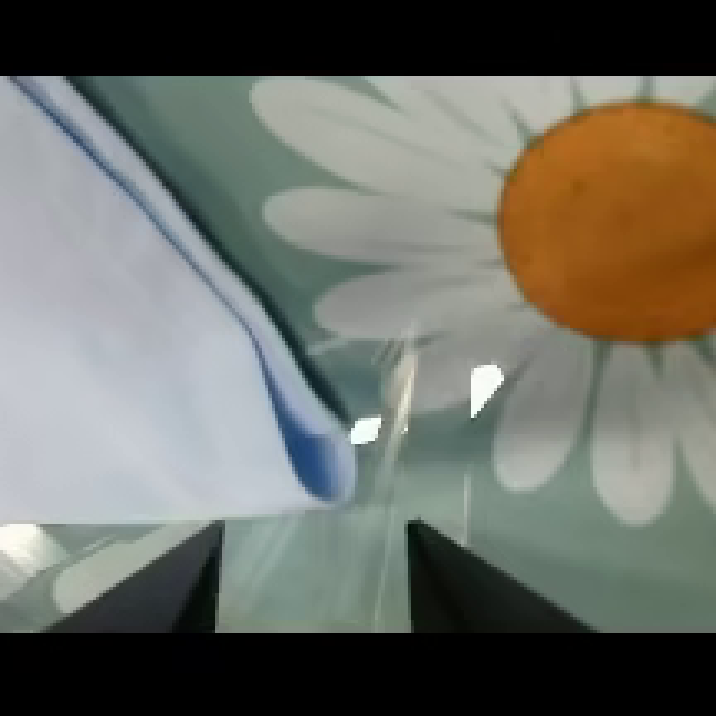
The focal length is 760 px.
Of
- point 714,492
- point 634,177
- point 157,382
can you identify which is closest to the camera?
point 634,177

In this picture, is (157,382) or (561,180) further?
(157,382)

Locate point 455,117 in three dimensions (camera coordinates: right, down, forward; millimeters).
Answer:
(14, -35, 115)

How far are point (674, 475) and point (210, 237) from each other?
100mm

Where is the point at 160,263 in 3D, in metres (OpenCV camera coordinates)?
(-0.042, -0.020, 0.160)

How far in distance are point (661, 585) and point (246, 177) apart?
0.12 m

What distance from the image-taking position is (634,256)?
118mm

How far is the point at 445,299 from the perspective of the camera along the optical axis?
0.452 ft

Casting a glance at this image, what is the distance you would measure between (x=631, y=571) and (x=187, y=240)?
0.12m

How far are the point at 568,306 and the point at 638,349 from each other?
1.4cm

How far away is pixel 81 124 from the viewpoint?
14.3 centimetres

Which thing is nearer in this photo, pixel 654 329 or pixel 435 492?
pixel 654 329

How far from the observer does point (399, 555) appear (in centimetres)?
20.1

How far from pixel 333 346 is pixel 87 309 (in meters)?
0.06

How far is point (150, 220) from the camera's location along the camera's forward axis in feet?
0.50

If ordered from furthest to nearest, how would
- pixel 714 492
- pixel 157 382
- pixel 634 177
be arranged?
pixel 157 382 > pixel 714 492 > pixel 634 177

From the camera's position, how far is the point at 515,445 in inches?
6.16

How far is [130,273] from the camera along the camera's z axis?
0.544 ft

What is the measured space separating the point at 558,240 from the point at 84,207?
0.314 ft

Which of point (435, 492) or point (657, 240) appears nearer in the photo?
point (657, 240)

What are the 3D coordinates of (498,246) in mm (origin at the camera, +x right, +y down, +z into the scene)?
(23, -18, 126)

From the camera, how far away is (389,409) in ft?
0.54

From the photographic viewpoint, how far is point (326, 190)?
0.434 feet
